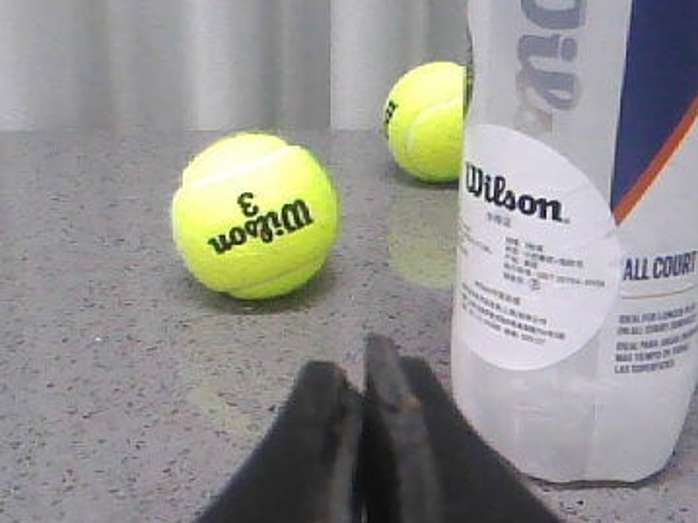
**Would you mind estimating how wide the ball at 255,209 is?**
I'd put it at 0.066 m.

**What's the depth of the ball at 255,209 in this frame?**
Close to 0.364 m.

